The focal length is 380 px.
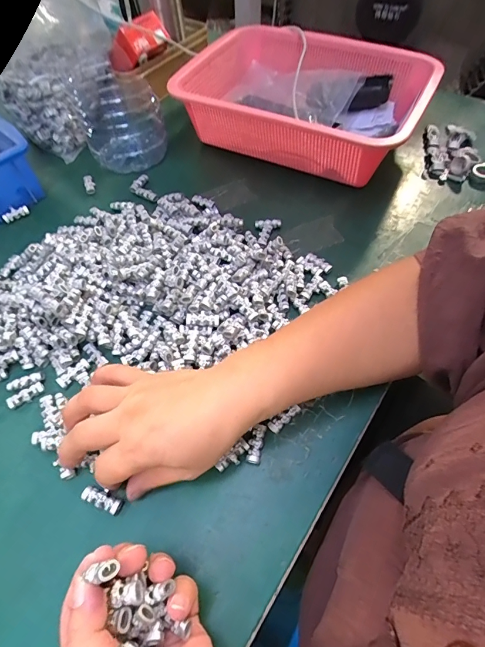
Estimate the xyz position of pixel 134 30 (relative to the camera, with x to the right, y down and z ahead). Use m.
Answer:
(-0.141, -0.382, 0.493)

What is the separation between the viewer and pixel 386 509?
27.8 cm

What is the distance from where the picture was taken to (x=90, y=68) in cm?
51.2

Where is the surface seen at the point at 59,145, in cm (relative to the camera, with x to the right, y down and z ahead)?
(-25.2, -24.3, 51.9)

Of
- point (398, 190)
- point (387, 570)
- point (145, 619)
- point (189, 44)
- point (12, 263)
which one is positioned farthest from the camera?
point (189, 44)

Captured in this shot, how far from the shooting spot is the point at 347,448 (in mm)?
300

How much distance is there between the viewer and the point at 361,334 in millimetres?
279

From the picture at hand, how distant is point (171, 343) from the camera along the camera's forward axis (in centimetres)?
33.5

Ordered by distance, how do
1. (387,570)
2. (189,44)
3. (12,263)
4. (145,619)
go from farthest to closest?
(189,44) > (12,263) > (387,570) > (145,619)

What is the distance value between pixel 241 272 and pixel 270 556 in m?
0.238

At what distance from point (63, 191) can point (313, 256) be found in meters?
0.333

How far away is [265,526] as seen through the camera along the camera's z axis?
270 mm

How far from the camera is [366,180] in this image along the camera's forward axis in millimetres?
443

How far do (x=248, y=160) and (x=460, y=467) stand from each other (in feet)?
1.431

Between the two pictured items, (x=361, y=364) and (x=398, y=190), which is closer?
(x=361, y=364)

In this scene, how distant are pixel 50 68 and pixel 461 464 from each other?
0.616 m

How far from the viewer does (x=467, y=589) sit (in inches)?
6.76

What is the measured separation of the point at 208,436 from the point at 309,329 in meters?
0.107

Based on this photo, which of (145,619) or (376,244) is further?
(376,244)

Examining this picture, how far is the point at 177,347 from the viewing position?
332 mm

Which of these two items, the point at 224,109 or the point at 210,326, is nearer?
the point at 210,326

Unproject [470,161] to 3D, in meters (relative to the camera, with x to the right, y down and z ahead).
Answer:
(0.284, -0.201, 0.471)

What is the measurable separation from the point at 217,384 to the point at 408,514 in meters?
0.141
